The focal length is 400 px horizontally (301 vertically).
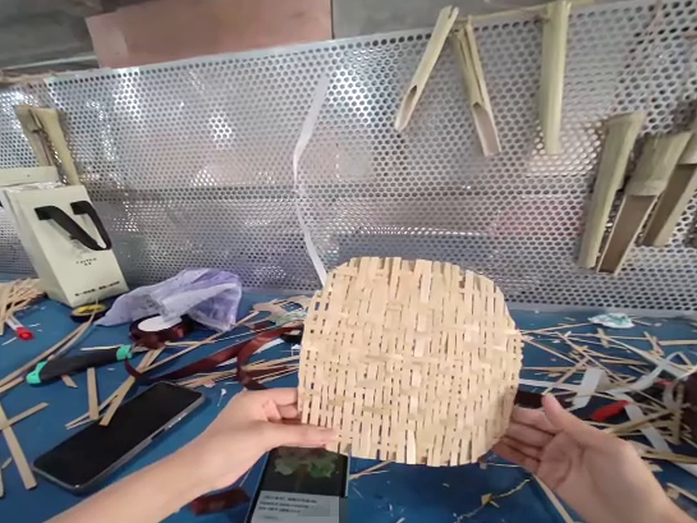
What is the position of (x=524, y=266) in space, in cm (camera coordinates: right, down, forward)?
(27.8, 1.7, 68.4)

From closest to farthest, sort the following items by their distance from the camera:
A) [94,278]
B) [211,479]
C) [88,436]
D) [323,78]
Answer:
[211,479], [88,436], [323,78], [94,278]

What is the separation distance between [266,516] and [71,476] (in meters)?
0.196

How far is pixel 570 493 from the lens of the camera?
27.7 cm

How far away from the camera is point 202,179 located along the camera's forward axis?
73.2 cm

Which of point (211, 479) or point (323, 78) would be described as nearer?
point (211, 479)

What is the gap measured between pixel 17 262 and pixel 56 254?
0.570 meters

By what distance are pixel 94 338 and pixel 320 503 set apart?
514 mm

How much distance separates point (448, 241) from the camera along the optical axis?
684 millimetres

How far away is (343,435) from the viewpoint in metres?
0.294

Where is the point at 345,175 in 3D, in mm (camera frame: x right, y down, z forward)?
(-9, -175, 669)

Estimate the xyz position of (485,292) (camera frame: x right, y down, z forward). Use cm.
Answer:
(11.4, 3.7, 35.1)

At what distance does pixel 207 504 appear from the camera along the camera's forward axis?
28.5cm

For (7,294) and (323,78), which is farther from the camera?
(7,294)

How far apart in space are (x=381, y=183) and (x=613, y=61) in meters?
0.315

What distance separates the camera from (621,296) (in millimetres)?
674

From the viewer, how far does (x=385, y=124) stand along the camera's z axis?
2.104 feet

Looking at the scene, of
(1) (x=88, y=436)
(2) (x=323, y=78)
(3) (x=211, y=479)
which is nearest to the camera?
(3) (x=211, y=479)

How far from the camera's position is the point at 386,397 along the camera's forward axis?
0.307m

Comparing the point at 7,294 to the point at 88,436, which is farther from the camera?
the point at 7,294

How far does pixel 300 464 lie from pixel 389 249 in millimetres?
469

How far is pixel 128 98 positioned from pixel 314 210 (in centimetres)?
39.2

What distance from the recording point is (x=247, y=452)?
258 millimetres
